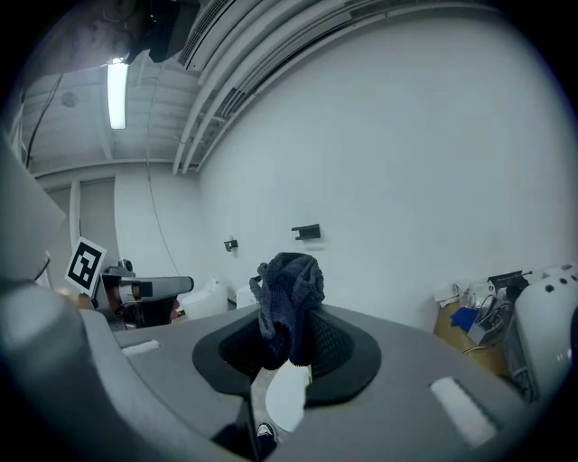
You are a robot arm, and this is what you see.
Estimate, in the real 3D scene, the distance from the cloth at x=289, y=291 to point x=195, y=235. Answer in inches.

105.6 in.

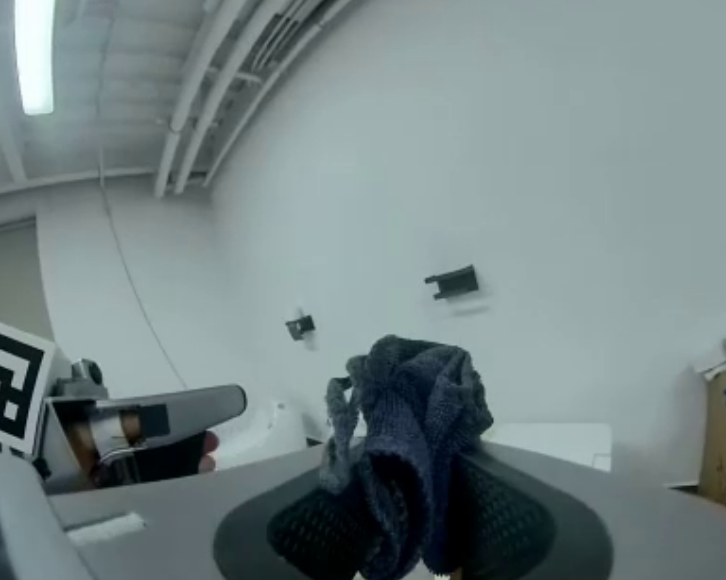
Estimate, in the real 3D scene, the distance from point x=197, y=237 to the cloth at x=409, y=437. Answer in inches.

115.5 in.

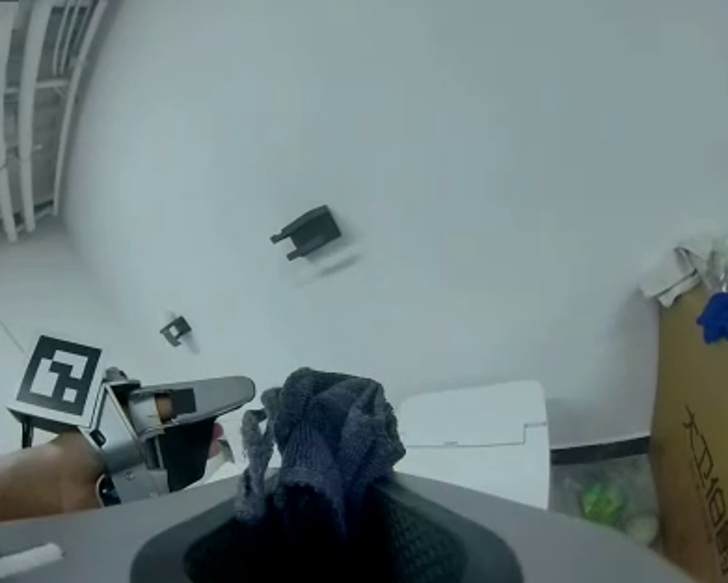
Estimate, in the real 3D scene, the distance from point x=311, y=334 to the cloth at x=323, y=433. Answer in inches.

37.2 in.

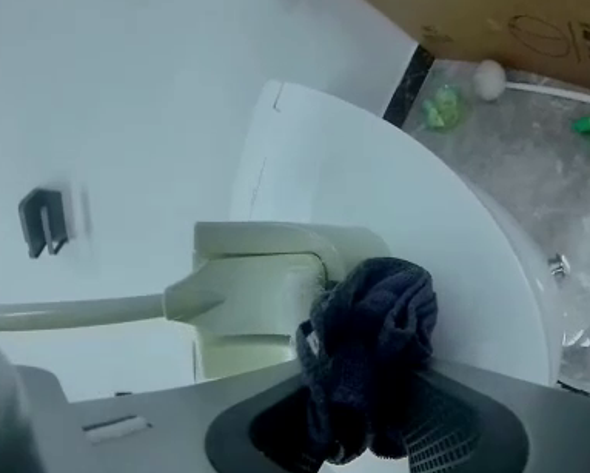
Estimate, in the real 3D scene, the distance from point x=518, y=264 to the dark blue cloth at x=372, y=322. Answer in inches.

2.7 in.

